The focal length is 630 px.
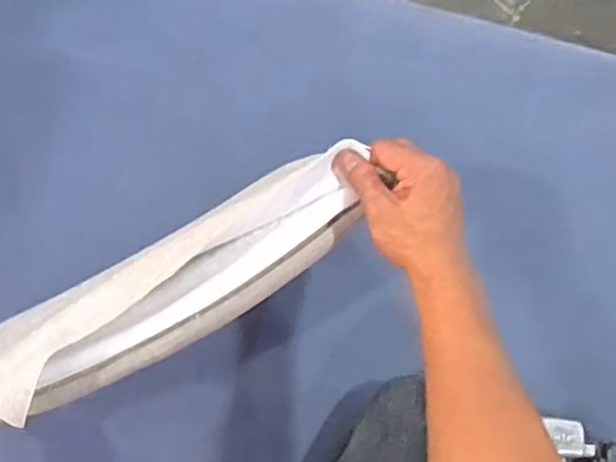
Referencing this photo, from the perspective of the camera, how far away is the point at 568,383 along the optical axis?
756mm

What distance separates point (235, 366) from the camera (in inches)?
26.56

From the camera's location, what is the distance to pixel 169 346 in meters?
0.514

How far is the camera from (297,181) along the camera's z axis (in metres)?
0.545

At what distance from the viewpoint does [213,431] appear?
654 millimetres

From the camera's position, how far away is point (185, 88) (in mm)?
833

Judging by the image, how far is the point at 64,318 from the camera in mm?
466

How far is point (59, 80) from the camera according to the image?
77.3cm

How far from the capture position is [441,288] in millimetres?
478
